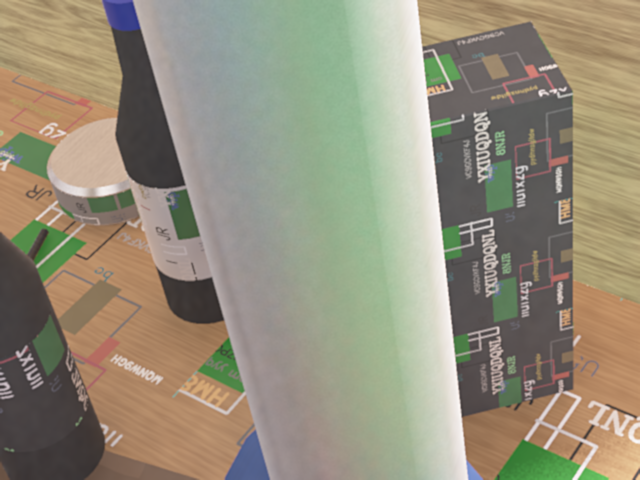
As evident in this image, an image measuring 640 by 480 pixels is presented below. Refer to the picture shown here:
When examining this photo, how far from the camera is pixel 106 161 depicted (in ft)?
2.914

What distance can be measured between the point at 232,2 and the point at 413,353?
0.503 feet

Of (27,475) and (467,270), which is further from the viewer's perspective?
(27,475)

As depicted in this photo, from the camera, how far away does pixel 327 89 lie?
34.0 centimetres

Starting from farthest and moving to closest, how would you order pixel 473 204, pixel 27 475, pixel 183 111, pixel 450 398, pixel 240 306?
pixel 27 475 → pixel 473 204 → pixel 450 398 → pixel 240 306 → pixel 183 111

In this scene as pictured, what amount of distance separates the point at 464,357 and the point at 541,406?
66mm

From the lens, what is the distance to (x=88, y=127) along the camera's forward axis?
0.920 m

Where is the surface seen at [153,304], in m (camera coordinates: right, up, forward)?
(-0.108, -0.042, 0.829)

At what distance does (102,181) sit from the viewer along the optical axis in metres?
0.873

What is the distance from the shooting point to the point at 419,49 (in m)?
0.368

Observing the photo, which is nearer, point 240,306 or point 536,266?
point 240,306

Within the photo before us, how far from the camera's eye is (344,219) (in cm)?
37.2

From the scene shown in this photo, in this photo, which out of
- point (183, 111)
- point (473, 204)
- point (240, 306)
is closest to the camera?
point (183, 111)

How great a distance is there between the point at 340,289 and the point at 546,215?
26.9cm

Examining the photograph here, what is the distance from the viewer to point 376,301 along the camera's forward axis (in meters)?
0.399

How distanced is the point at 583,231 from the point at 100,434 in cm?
42.7

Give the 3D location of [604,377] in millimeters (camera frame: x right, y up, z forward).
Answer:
(164, -79, 736)

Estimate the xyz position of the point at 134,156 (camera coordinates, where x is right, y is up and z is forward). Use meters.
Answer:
(-0.105, 0.047, 0.721)

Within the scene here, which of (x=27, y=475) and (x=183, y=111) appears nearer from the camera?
(x=183, y=111)

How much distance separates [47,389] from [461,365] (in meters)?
0.223

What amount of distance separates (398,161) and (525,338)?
34.2 centimetres

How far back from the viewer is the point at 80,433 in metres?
0.712

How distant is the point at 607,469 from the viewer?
0.690 m
